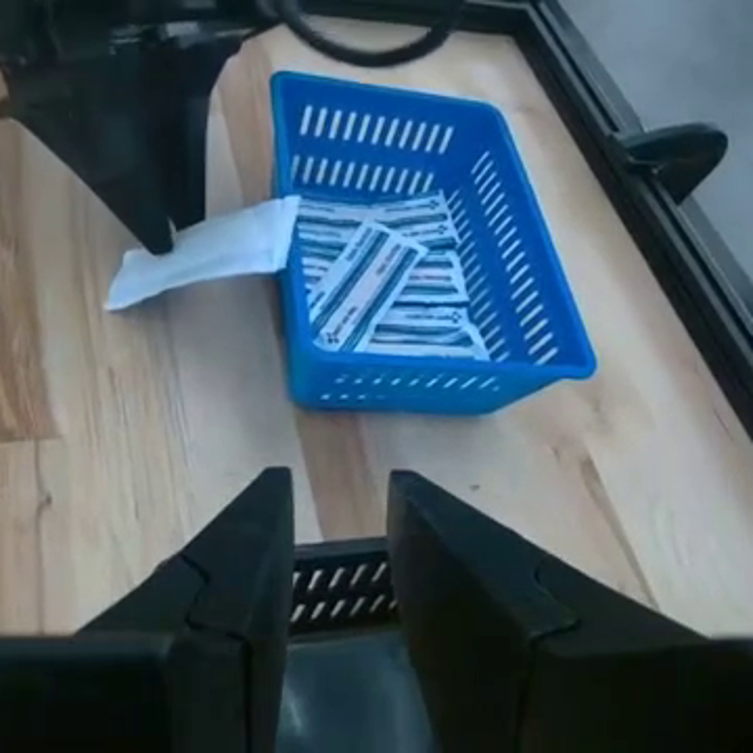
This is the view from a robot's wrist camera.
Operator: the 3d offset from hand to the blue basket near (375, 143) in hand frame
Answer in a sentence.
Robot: Relative to the gripper's fingertips, the blue basket near (375, 143) is positioned 1.4 in to the right, 1.8 in up and 9.9 in forward.
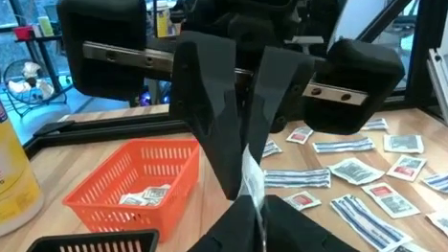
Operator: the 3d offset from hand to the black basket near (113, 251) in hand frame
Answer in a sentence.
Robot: Relative to the gripper's fingertips, the black basket near (113, 251) is positioned 4.6 in to the left, 4.6 in down and 5.3 in forward.
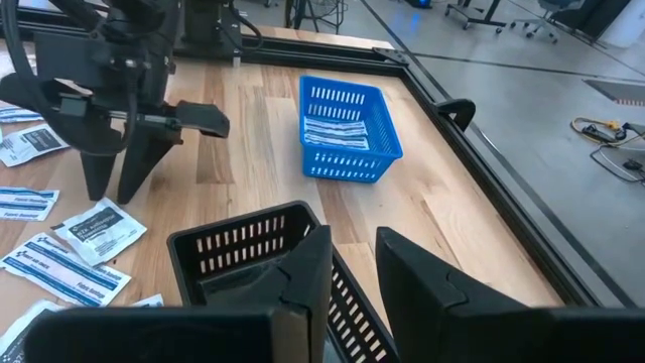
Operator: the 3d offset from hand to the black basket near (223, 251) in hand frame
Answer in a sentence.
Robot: Relative to the gripper's fingertips, the black basket near (223, 251) is positioned 3.6 in to the left, 3.5 in down and 5.1 in forward.
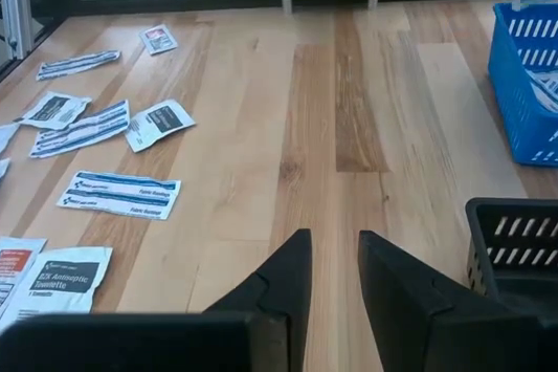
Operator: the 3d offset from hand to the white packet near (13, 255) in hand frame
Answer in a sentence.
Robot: Relative to the gripper's fingertips, the white packet near (13, 255) is positioned 8.2 in to the left, 2.8 in down and 4.0 in forward.
